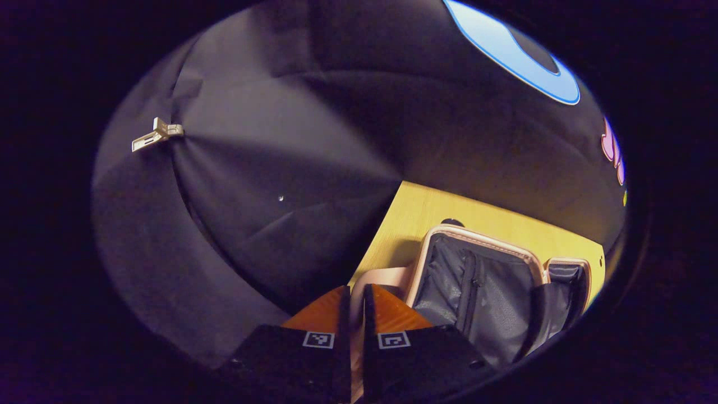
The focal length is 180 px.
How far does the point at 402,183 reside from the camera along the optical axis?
1.448ft

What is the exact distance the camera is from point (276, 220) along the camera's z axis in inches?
14.31

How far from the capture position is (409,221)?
34.5cm

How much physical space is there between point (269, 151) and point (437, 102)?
301mm

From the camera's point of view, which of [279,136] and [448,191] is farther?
[448,191]

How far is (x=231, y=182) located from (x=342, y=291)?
0.289 m

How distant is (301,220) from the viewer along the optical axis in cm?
39.6

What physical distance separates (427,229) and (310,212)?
25.9cm

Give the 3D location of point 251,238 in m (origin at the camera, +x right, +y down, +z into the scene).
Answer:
(-0.234, 0.082, 0.337)

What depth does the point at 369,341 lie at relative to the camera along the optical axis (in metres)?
0.064

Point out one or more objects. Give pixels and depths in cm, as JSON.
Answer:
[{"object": "wooden table", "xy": [426, 210], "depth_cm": 37.1}]

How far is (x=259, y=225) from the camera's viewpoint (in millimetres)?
343

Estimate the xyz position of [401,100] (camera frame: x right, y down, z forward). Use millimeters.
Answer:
(71, -193, 241)

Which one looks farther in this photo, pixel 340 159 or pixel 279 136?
pixel 340 159

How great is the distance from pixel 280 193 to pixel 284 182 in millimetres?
29

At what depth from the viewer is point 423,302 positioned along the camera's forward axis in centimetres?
16.2

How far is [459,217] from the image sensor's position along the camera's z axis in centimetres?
35.1

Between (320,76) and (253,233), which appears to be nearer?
(320,76)
